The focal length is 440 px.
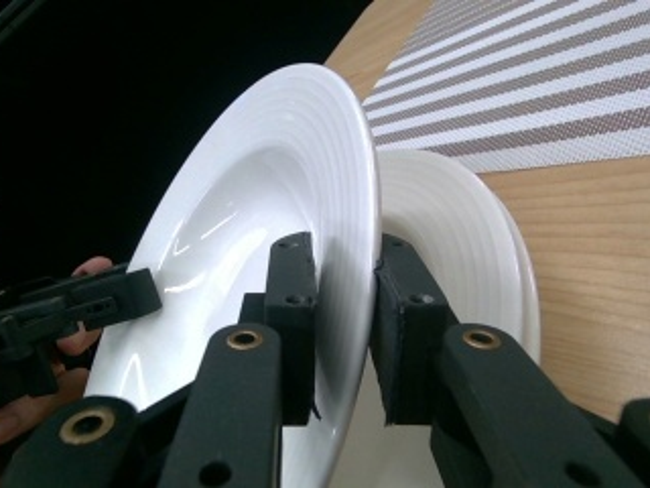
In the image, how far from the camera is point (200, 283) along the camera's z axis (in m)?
0.22

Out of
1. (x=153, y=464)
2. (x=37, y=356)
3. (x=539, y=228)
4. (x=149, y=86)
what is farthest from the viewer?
(x=149, y=86)

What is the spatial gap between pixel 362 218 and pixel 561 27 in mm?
230

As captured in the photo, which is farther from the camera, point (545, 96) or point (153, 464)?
point (545, 96)

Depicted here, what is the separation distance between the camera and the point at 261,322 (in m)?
0.08

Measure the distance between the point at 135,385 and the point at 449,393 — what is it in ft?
0.63

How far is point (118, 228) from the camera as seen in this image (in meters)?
1.06

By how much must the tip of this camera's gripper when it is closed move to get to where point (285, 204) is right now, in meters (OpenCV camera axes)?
(-0.021, -0.024, 0.083)

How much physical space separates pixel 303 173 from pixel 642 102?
13.8 centimetres

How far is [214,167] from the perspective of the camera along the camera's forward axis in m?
0.22

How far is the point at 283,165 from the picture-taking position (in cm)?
18.8

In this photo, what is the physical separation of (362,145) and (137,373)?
0.18 metres

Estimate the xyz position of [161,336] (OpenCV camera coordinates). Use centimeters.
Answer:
(-8.4, 4.7, 22.1)

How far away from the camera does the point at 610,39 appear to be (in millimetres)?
217

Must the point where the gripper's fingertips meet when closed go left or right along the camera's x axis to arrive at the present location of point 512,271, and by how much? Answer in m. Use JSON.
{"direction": "right", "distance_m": 0.047}

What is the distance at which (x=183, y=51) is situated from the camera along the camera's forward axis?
1068 millimetres

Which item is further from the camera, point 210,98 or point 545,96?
point 210,98

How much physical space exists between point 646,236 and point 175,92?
3.638 feet

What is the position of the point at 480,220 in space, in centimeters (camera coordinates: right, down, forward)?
(4.7, -0.7, 13.7)

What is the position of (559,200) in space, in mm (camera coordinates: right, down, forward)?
(93, -17, 180)

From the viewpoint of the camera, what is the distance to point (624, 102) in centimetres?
18.7

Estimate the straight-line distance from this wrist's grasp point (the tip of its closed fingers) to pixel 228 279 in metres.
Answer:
0.11

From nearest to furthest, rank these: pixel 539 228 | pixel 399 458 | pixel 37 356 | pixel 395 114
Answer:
pixel 399 458
pixel 539 228
pixel 37 356
pixel 395 114

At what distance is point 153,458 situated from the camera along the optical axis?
0.06 metres

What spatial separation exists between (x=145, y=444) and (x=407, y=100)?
312 millimetres

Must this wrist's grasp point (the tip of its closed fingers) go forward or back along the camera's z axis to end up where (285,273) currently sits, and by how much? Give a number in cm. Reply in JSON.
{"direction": "back", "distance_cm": 2.5}

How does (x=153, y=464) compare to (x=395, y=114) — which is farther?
(x=395, y=114)
